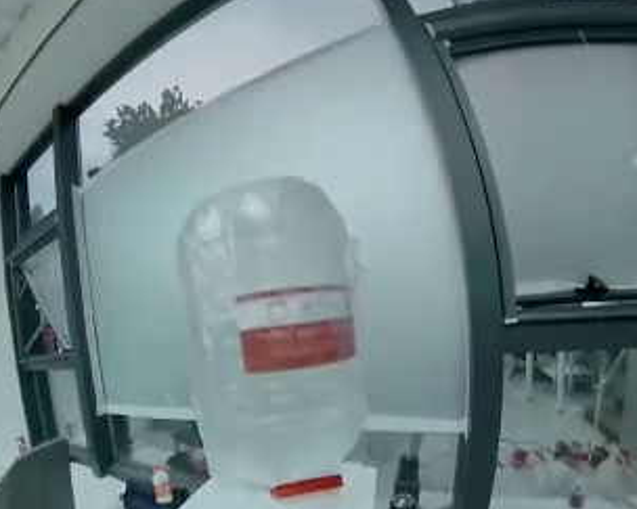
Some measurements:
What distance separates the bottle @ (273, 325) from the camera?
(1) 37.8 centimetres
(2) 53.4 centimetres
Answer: (1)
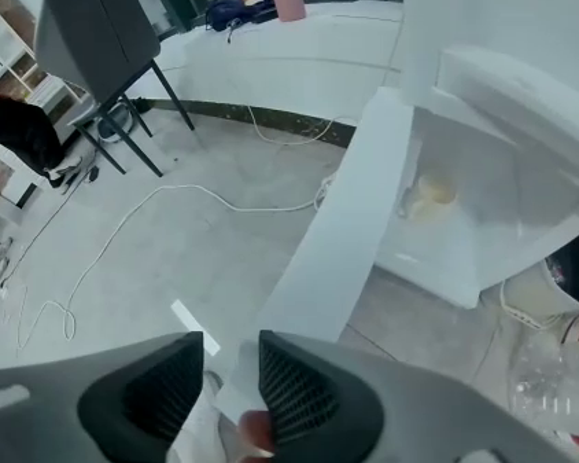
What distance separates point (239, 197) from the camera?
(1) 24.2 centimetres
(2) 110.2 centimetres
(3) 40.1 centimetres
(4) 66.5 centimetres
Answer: (4)
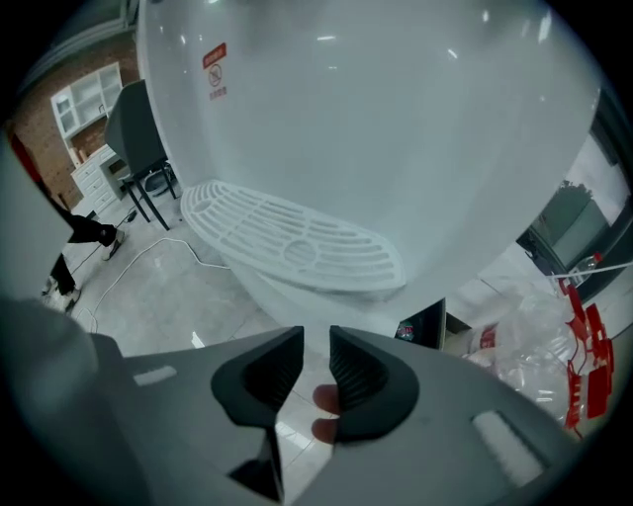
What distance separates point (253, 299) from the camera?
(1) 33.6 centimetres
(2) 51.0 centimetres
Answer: (2)
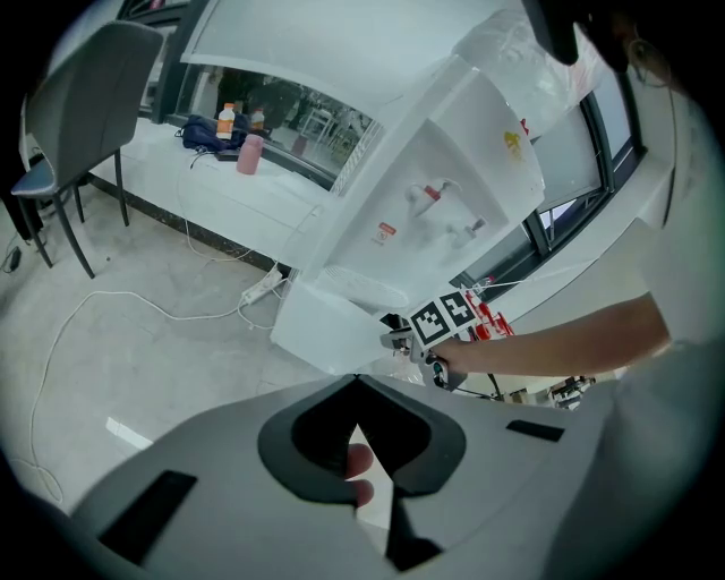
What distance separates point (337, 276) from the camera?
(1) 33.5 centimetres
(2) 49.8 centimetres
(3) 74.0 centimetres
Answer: (1)
